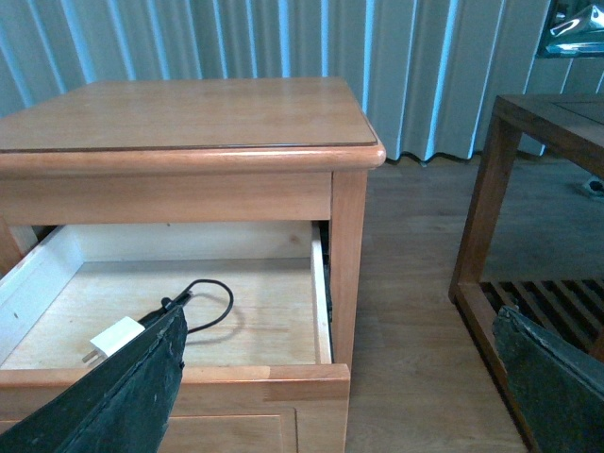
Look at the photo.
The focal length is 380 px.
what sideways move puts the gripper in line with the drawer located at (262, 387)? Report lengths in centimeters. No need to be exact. Left by 4cm.
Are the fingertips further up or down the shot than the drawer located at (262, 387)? Up.
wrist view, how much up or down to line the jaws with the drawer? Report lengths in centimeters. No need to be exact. Down by 15cm.
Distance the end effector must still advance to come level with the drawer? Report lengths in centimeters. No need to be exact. Approximately 9cm.
